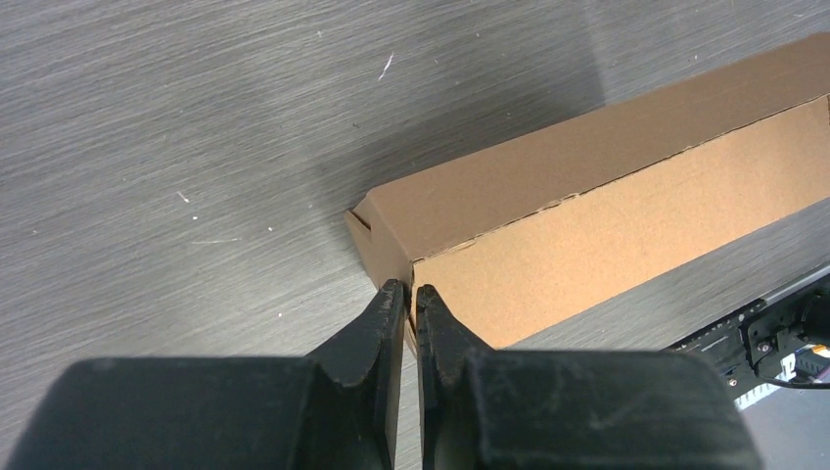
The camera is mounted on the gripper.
The plain brown corrugated cardboard box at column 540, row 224, left of the hand or right of it?
My answer: right.
